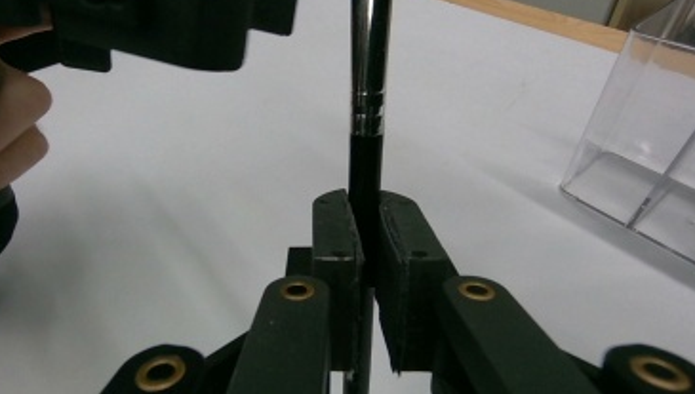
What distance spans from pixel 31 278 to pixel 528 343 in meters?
0.268

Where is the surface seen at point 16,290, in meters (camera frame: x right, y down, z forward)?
(-0.187, 0.053, 0.220)

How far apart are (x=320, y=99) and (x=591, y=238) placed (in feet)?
0.715

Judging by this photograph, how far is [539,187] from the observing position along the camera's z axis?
264 mm

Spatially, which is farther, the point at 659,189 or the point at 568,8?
the point at 568,8

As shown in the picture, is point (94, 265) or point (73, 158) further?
point (73, 158)

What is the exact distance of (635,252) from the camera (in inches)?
8.95

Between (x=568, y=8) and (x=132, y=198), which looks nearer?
(x=132, y=198)

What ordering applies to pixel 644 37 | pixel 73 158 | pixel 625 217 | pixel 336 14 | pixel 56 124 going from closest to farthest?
pixel 644 37 < pixel 625 217 < pixel 73 158 < pixel 56 124 < pixel 336 14

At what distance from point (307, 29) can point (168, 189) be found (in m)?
0.255

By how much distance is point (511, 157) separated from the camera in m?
0.285

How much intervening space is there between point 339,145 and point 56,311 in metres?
0.202

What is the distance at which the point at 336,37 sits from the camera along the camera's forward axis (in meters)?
0.427

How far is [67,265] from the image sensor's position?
0.761 feet

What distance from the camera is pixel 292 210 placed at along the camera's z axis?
25.7cm

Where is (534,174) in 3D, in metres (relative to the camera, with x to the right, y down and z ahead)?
(0.120, -0.015, 0.272)

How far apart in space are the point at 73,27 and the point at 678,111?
230mm

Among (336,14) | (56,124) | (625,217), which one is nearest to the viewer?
(625,217)

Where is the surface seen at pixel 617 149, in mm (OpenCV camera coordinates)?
(138, -24, 219)

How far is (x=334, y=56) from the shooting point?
397 millimetres

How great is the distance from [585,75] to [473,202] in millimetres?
187

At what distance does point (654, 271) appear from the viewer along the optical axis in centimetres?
21.9

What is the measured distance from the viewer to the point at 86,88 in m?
0.374
